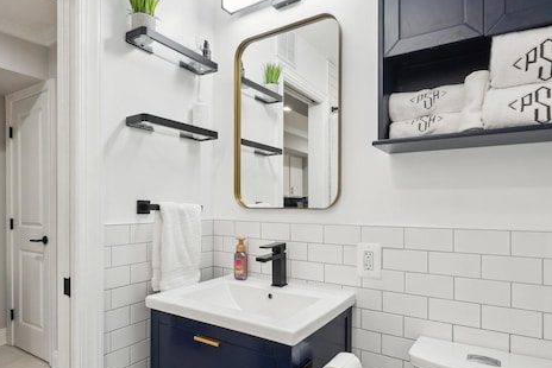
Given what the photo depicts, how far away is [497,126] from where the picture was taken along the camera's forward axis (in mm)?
1076

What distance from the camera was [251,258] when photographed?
1742 mm

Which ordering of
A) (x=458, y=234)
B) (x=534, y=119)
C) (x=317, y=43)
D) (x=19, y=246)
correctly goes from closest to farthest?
1. (x=534, y=119)
2. (x=458, y=234)
3. (x=317, y=43)
4. (x=19, y=246)

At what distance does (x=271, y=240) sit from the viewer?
1690mm

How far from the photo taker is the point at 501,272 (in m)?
1.17

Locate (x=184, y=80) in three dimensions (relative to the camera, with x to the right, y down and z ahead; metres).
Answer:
(-0.45, -0.52, 1.76)

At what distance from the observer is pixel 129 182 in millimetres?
1470

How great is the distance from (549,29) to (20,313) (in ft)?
12.9

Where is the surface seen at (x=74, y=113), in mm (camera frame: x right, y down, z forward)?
(-756, -263, 1320)

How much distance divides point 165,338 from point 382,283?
88 cm

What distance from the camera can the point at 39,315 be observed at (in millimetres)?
2791

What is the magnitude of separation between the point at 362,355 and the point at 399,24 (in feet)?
4.23

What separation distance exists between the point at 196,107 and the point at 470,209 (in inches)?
51.2

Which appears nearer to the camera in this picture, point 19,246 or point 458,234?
point 458,234

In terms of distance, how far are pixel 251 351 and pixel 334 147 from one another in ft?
2.98

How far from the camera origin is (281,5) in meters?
1.74

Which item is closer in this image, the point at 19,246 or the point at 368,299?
the point at 368,299

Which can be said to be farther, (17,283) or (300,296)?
(17,283)

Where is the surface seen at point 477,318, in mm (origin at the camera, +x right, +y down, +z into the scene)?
(715, 480, 1200)

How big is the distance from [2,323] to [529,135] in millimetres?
4059

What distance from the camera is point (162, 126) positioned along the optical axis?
1555 millimetres

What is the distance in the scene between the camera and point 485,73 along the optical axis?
1.16 meters

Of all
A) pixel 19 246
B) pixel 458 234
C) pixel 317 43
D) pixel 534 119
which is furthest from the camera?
pixel 19 246
